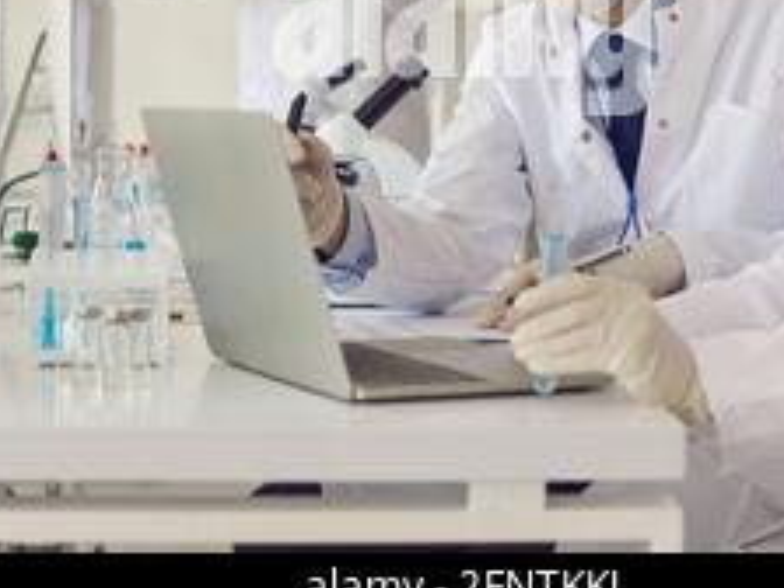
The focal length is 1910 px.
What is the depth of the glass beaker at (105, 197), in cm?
159.5
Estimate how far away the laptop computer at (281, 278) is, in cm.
126.7
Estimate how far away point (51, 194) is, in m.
1.822
